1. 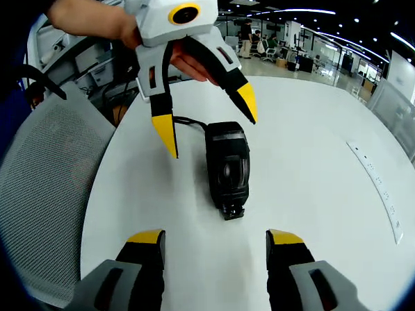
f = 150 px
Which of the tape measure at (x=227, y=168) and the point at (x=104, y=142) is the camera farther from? point at (x=104, y=142)
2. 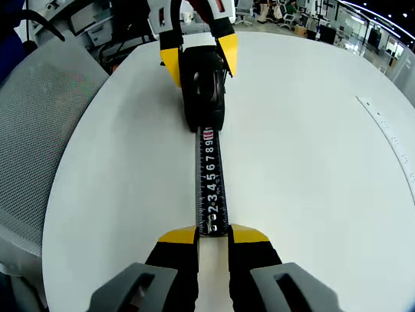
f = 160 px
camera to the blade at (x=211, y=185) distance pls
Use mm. 138
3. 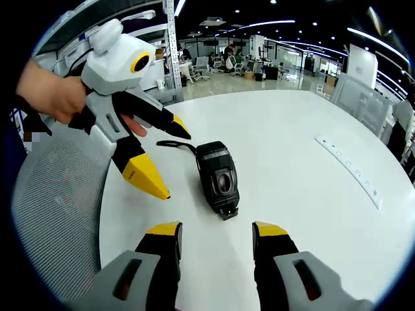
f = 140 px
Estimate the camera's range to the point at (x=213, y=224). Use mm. 187
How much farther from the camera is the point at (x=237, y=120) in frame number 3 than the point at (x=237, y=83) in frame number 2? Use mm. 159
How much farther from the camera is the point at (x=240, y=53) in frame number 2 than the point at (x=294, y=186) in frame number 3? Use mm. 106
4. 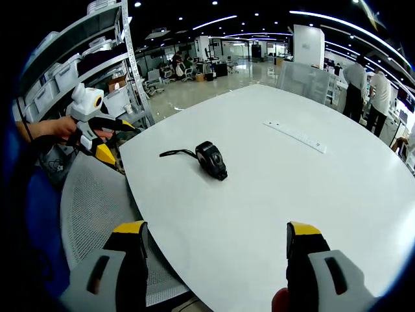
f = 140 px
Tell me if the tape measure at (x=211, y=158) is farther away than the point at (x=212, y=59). nope
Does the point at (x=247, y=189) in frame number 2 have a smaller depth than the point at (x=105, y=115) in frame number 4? yep
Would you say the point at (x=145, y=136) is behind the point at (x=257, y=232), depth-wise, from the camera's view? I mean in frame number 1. yep
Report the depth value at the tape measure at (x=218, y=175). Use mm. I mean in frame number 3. 174
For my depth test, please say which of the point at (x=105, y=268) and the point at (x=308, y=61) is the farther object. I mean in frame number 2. point at (x=308, y=61)
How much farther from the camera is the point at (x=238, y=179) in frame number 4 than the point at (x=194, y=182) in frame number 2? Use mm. 214
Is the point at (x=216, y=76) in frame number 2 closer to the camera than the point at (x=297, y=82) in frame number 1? yep
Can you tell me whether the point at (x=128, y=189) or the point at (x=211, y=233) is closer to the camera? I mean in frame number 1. point at (x=211, y=233)
